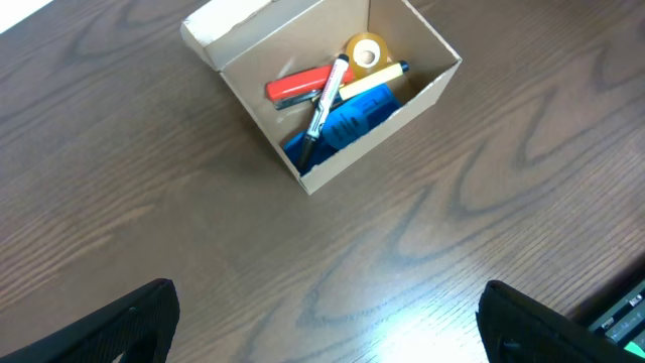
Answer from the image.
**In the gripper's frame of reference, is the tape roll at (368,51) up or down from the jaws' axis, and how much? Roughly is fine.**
up by 0.04m

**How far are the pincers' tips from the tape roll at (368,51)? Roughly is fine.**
0.37m

